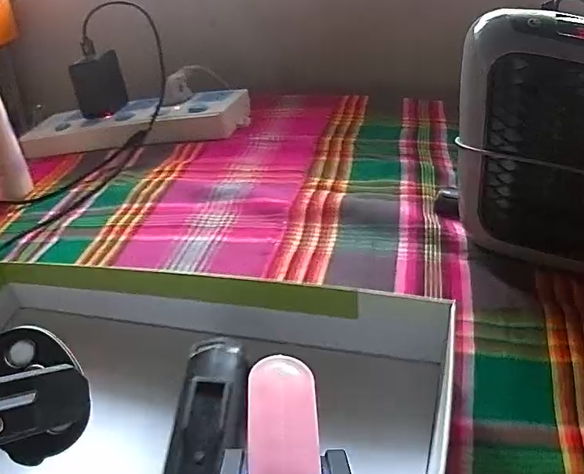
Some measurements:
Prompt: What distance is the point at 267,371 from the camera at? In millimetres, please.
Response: 125 mm

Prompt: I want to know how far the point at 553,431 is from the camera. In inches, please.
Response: 6 in

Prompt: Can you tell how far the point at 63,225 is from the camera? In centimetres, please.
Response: 33 cm

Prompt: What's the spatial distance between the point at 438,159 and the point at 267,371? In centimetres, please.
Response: 28 cm

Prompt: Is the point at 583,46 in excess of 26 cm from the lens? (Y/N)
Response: N

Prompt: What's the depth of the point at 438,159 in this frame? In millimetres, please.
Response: 363 mm

